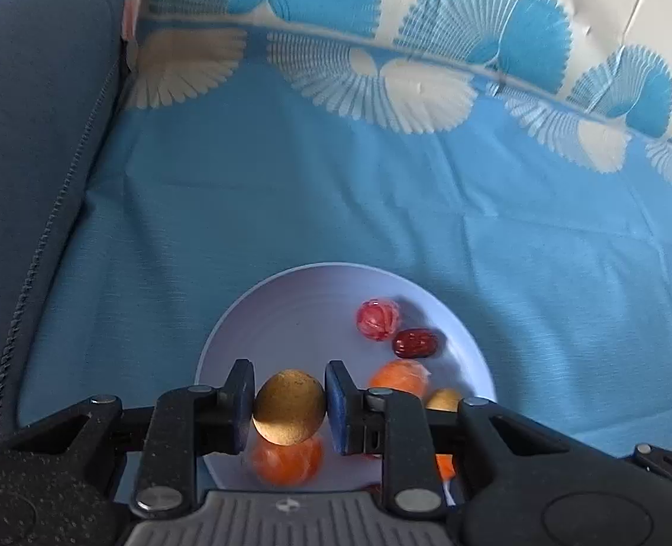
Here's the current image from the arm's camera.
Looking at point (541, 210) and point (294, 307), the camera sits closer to point (294, 307).
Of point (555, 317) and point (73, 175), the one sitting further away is point (555, 317).
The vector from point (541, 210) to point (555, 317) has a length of 13.4 cm.
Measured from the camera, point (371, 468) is 26.0 cm away.
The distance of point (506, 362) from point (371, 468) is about 14.7 cm.
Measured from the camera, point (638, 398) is 34.2 cm away.
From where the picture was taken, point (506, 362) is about 33.5 cm away.
